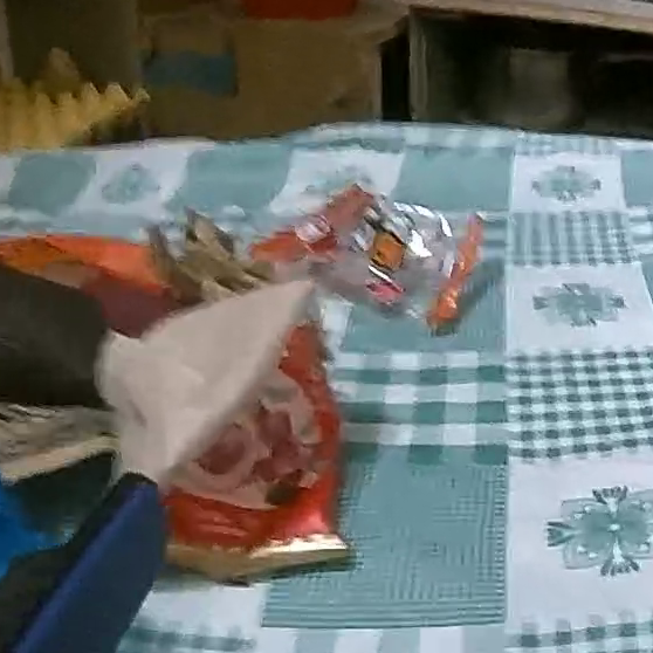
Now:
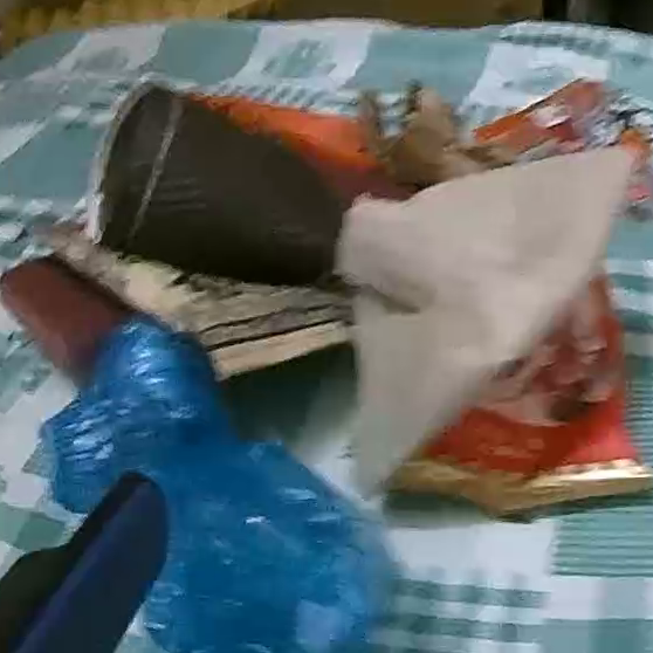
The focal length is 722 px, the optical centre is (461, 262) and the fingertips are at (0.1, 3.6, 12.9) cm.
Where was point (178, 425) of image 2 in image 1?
out of view
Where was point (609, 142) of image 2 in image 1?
[365, 249]
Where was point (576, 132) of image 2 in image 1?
[336, 242]
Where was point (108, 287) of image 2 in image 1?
out of view
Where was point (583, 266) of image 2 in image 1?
[243, 386]
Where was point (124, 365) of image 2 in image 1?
out of view
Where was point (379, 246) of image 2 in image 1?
[120, 376]
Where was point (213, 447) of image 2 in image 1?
[5, 534]
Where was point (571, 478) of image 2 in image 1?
[280, 549]
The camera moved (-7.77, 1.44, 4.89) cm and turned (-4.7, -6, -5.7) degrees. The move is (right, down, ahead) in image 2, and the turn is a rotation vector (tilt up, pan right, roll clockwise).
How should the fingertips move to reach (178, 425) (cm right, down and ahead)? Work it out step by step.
Same point in image 1: out of view, so can't triangulate
Estimated depth ≈ 17.0 cm
Right of the camera ≈ -7.2 cm
Down from the camera ≈ 4.1 cm
Offset = (right, down, depth) − fingertips = (-7.2, 4.1, 17.0) − (0.1, 3.6, 12.9) = (-7.3, 0.5, 4.1) cm
Is that point where the fingertips would close? no
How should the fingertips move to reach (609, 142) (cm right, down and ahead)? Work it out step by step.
Same point in image 1: (365, 249)
Lens distortion: small
Without the rotation = (365, 249) rotated by (4.7, 6, 5.7) degrees = (445, 184)
Disparity in x = 445 − 609 = -164 px
Pixels from centre = 445 − 461 = -16 px
Depth = (focal length × move right − pixels from centre × move ahead) / disparity = (722 × (-7.77) − (-16) × 4.89) / (-164) = (-5609.94 − (-78.24)) / (-164) = -5531.7 / (-164) = 33.7 cm
Right of the camera ≈ 7.1 cm
Down from the camera ≈ -5.8 cm
Offset = (right, down, depth) − fingertips = (7.1, -5.8, 33.7) − (0.1, 3.6, 12.9) = (7.0, -9.4, 20.8) cm
Is that point where the fingertips would close? no
